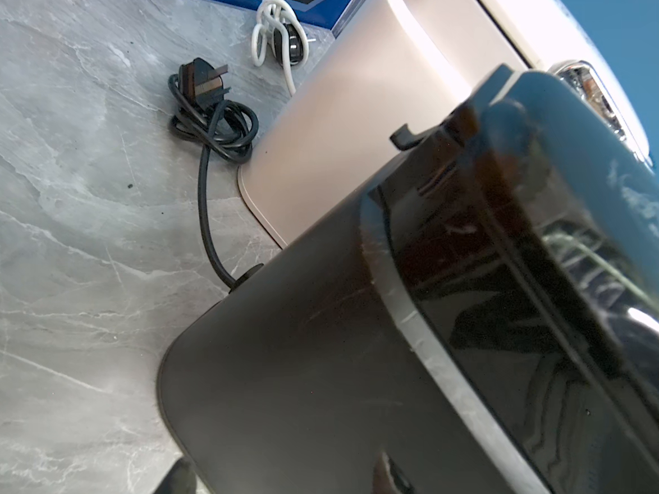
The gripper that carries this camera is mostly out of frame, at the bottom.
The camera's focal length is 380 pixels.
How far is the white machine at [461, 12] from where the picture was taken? around 0.207 meters
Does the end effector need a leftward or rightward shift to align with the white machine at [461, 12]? right
